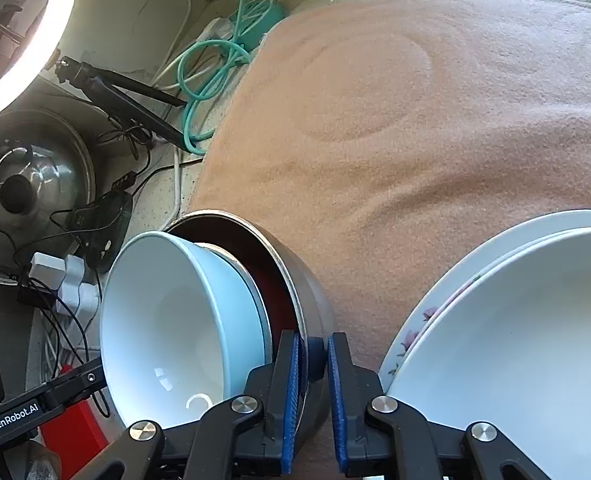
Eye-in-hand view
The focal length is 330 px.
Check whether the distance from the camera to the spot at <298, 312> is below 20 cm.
Yes.
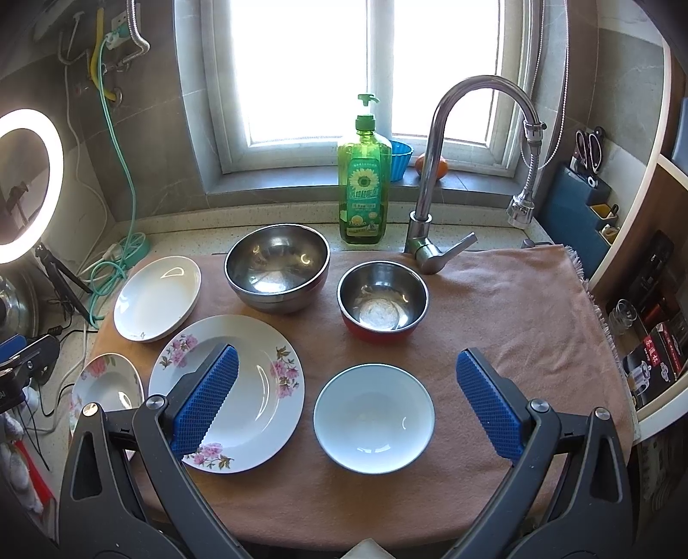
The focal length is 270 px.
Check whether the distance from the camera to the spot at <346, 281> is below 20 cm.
No.
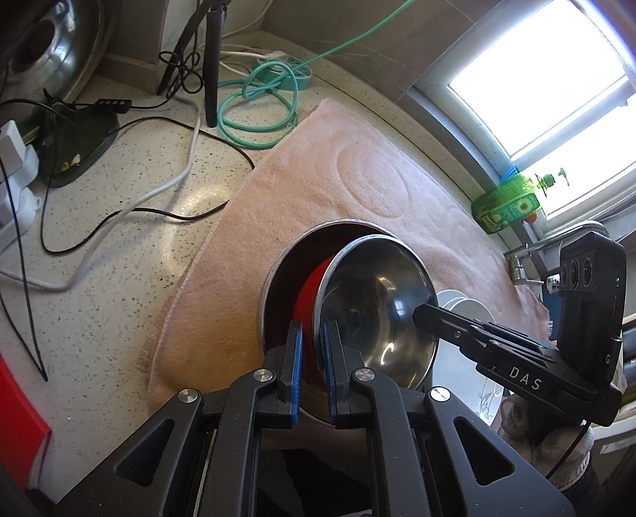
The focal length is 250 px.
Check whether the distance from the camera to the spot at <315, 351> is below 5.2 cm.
No.
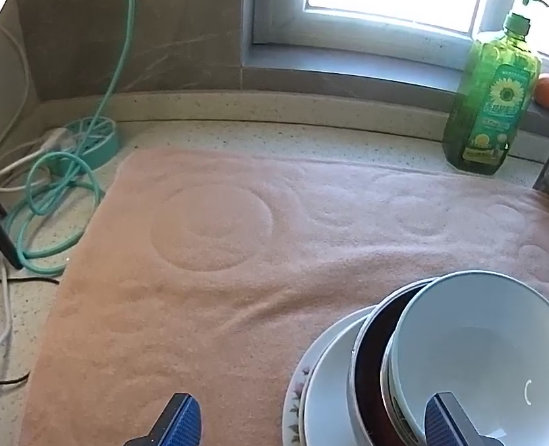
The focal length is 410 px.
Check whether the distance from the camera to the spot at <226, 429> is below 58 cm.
Yes.
